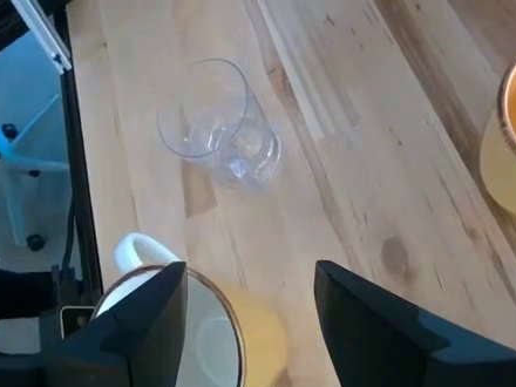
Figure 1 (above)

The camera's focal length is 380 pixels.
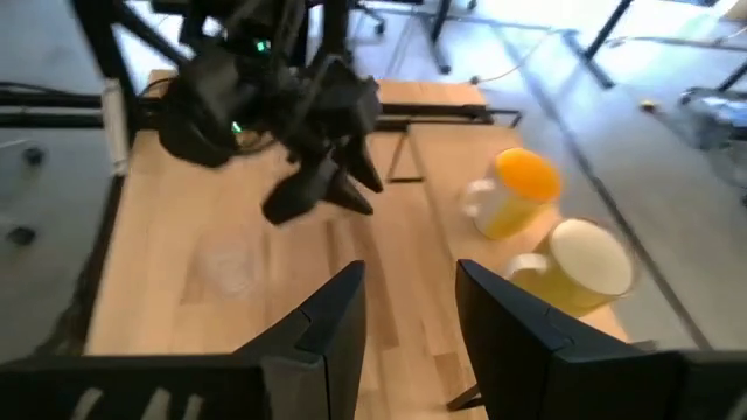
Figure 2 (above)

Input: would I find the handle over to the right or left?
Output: right
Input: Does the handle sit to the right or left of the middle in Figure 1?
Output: left
